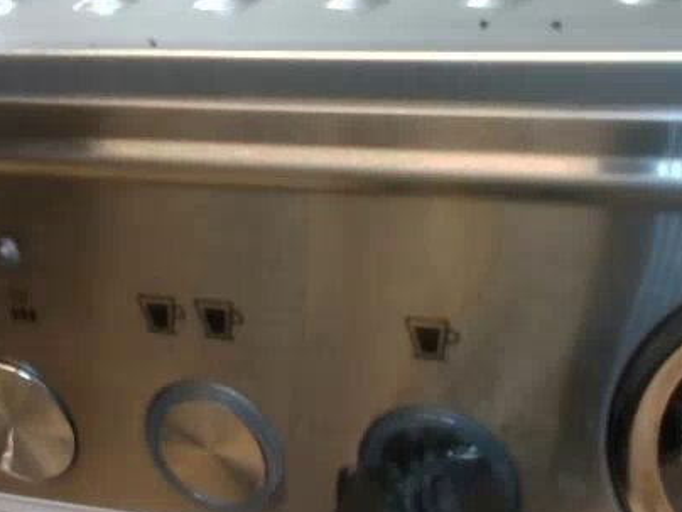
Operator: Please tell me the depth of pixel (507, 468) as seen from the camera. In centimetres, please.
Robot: 11.6 cm.
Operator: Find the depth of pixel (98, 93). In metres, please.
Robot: 0.116 m.
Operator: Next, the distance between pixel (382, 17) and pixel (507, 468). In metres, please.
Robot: 0.053 m.
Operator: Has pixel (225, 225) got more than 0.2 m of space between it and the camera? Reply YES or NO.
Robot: NO.
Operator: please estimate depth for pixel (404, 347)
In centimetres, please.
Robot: 11.5 cm.
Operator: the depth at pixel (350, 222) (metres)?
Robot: 0.111 m.
